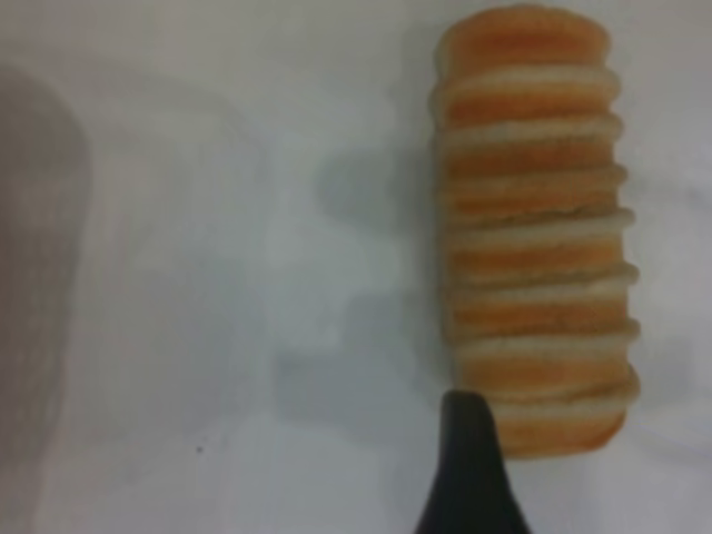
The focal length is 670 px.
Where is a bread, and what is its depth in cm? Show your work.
Position in the image: (534, 223)
Opposite edges: (437, 235), (628, 226)
Span in the image = sqrt((628 - 437)**2 + (235 - 226)**2) = 191 px
True span ~ 6.1 cm
Depth = focal length * true span / span in the image = 670 * 6.1 / 191 = 21.4 cm
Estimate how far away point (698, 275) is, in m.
0.258
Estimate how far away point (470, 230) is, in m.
0.219
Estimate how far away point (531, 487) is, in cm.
25.5
